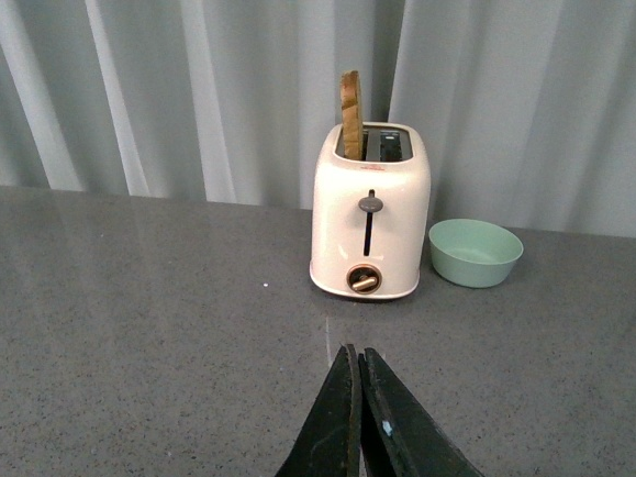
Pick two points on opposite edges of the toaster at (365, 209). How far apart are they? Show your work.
True size ~ 12.1 cm
Endpoints: (313, 207), (426, 213)
Apparent size = sqrt((426 - 313)**2 + (213 - 207)**2) = 113 px
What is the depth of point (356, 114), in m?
0.485
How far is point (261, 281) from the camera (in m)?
0.569
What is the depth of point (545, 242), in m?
0.675
